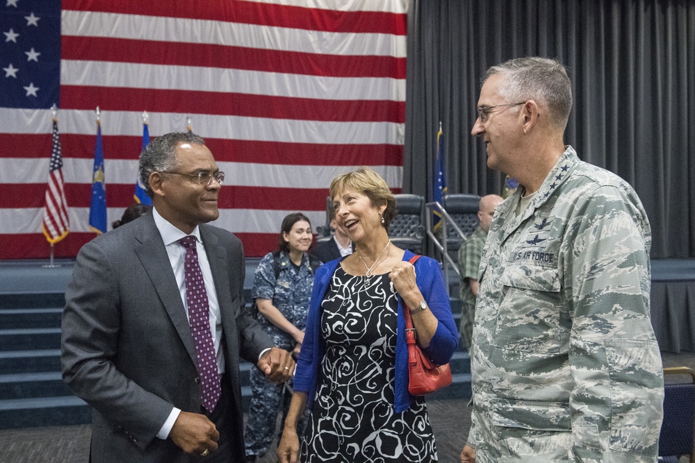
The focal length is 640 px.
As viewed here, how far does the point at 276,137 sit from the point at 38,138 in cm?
292

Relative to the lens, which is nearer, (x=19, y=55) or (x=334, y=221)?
(x=334, y=221)

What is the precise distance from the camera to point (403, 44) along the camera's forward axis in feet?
29.5

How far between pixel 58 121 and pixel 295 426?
7.01 metres

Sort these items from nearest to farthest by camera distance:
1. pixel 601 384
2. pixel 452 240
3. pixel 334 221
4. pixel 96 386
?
pixel 601 384 → pixel 96 386 → pixel 334 221 → pixel 452 240

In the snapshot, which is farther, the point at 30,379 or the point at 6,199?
the point at 6,199

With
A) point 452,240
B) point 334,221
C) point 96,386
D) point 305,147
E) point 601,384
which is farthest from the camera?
point 305,147

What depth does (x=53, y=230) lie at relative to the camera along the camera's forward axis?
735 cm

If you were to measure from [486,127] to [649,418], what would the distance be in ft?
2.03

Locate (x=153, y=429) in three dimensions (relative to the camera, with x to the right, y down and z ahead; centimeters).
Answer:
(-48, 49, 159)

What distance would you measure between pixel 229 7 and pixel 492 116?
7846 millimetres

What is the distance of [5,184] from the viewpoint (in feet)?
25.1

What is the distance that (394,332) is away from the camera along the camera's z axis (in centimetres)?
196

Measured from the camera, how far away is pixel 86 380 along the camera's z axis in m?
1.57

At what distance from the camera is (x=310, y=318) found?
81.9 inches

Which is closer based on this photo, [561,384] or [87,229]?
[561,384]

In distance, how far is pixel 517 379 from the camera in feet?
3.92

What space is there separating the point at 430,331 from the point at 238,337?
0.59 meters

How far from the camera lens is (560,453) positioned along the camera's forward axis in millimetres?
1141

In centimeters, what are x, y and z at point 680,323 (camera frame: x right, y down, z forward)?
(348, 96, 669)

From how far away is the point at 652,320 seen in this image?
6.34m

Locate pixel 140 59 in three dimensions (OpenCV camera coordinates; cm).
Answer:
(-261, -218, 809)

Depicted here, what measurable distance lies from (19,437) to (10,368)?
2.68 ft
